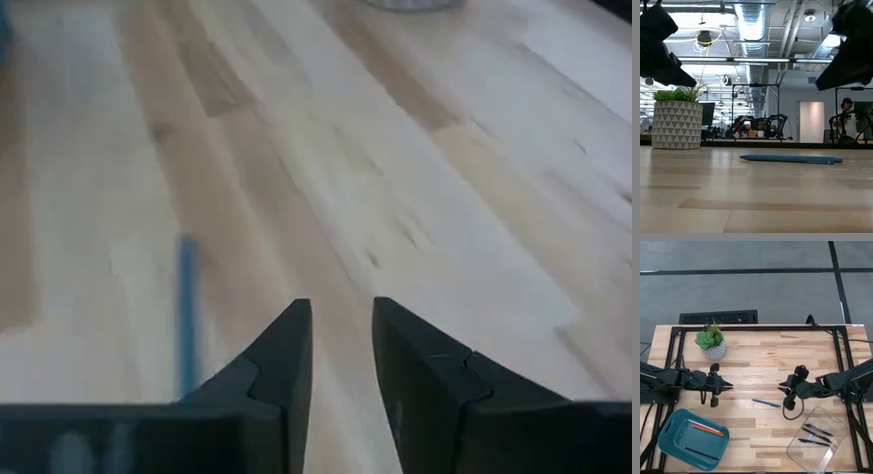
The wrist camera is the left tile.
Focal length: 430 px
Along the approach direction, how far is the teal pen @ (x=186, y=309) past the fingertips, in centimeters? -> Roughly 11.5cm
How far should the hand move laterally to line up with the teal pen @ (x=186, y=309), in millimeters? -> Left by 76mm
